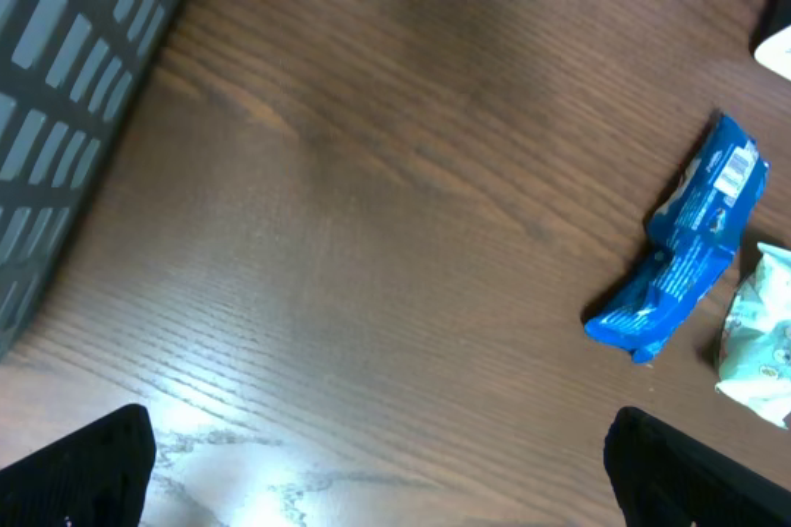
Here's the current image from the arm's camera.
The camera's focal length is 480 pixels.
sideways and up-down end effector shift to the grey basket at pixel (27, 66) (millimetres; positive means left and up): (122, 62)
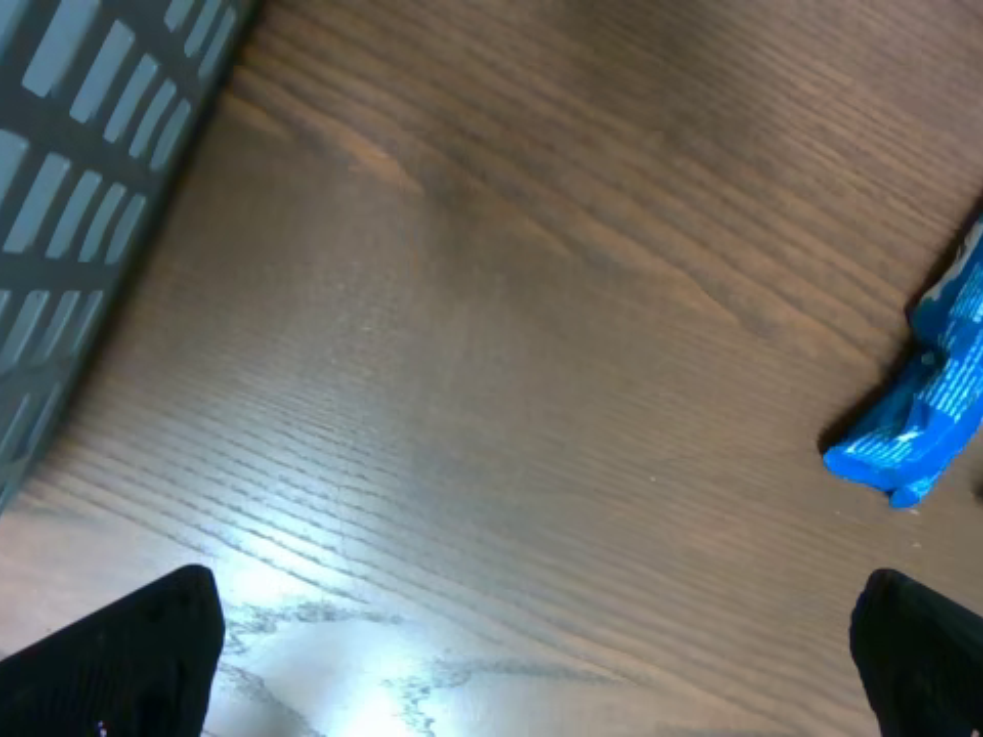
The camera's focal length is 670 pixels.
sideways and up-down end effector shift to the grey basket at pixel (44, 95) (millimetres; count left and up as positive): (122, 62)
